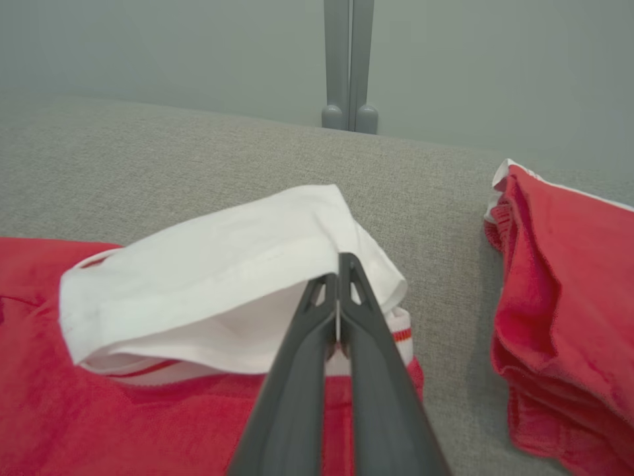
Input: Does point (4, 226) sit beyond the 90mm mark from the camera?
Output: Yes
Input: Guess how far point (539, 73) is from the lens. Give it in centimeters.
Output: ~45.2cm
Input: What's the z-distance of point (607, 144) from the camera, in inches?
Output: ~19.1in
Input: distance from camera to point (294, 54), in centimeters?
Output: ~53.1cm
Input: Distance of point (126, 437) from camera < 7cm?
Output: No
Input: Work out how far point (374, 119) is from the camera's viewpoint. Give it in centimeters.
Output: ~57.4cm
